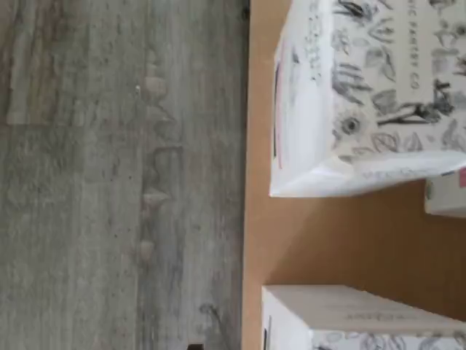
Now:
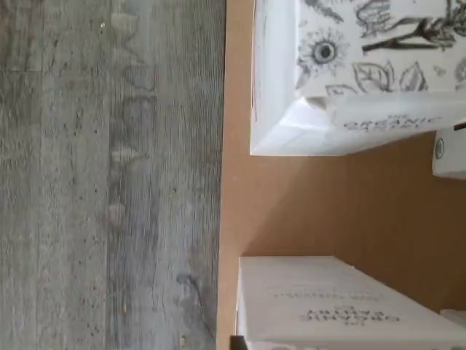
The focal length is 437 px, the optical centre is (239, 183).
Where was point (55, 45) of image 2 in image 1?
[96, 104]
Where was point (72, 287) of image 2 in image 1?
[105, 318]
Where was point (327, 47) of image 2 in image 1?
[352, 122]
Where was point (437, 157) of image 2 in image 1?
[429, 198]
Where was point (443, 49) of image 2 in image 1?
[433, 124]
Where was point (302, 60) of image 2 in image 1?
[336, 131]
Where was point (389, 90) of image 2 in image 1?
[397, 151]
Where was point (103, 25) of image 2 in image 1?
[138, 87]
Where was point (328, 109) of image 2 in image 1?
[353, 164]
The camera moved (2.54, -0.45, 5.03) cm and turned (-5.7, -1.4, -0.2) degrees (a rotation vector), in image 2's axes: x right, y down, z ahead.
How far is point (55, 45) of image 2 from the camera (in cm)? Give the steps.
Same point in image 1: (96, 104)
Lens distortion: small
With the camera's turn undone = (96, 104) rotated by (5.7, 1.4, 0.2) degrees = (105, 58)
Parallax in x = 105 - 55 = 50 px
Pixels from centre = 105 - 239 = -134 px
Depth = (focal length * move right - pixels from centre * move ahead) / parallax = (437 * 2.54 - (-134) * 5.03) / 50 = (1109.98 - (-674.02)) / 50 = 1784 / 50 = 35.7 cm
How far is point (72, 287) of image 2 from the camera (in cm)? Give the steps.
Same point in image 1: (105, 318)
Lens distortion: small
With the camera's turn undone = (105, 318) rotated by (5.7, 1.4, 0.2) degrees = (119, 270)
Parallax in x = 119 - 72 = 47 px
Pixels from centre = 119 - 239 = -120 px
Depth = (focal length * move right - pixels from centre * move ahead) / parallax = (437 * 2.54 - (-120) * 5.03) / 47 = (1109.98 - (-603.6)) / 47 = 1713.58 / 47 = 36.5 cm
